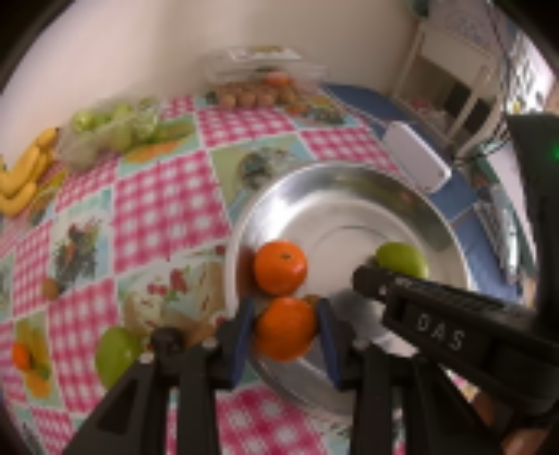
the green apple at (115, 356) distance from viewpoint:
9.9 centimetres
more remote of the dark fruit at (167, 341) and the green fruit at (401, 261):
the green fruit
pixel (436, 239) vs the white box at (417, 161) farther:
the white box at (417, 161)
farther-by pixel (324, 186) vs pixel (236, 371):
13.2 centimetres
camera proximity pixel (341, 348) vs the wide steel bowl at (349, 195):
pixel (341, 348)
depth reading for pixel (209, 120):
26.4 centimetres
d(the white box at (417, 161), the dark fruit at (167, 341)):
34.7 centimetres
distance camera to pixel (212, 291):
16.2 centimetres
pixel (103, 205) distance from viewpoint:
18.1 centimetres
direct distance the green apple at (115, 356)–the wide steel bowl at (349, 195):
25.1 centimetres
